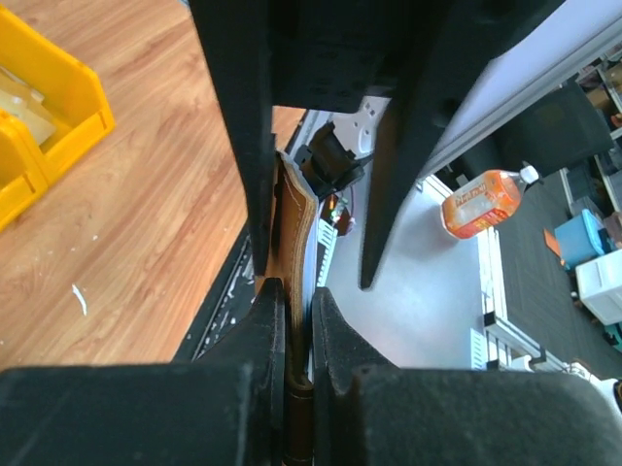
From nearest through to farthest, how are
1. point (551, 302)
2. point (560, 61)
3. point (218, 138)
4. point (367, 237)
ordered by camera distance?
point (367, 237) < point (218, 138) < point (560, 61) < point (551, 302)

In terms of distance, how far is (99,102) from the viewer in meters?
0.465

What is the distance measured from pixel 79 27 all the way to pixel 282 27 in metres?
0.572

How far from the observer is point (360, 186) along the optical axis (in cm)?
79.7

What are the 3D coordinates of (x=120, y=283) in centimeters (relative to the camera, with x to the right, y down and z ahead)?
(-20.2, 5.4, 44.1)

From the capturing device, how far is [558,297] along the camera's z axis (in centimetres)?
352.6

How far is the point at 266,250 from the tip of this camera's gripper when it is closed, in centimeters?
2.3

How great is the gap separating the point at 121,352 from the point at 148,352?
0.085 feet

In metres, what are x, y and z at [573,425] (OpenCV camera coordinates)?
(0.020, 0.015, 0.031)

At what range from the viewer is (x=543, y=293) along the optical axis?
3.384 meters

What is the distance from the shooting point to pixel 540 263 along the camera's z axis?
364.4 centimetres

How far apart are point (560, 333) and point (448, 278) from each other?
2.979m

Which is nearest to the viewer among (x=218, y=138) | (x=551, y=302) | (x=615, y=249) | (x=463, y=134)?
(x=218, y=138)

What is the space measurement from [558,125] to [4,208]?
9.349 ft

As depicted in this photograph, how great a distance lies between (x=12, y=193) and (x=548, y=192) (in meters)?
5.291

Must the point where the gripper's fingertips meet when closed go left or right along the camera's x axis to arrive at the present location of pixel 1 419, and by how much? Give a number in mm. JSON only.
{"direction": "left", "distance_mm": 21}

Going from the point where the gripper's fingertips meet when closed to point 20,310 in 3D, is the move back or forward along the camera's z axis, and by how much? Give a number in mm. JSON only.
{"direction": "forward", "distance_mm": 225}

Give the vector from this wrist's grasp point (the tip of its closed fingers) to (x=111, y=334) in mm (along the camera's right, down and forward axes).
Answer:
(-196, 81, 262)

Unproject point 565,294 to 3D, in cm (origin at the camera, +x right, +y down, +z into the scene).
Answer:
(221.5, 53.8, 365.6)

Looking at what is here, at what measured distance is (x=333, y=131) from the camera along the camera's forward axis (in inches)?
22.61

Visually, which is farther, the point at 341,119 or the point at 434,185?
the point at 434,185

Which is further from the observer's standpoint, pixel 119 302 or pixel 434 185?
pixel 434 185

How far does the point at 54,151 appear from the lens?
1.360 feet

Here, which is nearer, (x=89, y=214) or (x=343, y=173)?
(x=89, y=214)

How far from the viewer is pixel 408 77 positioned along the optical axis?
0.437ft

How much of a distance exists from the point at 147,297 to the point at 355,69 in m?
0.376

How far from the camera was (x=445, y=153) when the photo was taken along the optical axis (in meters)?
0.919
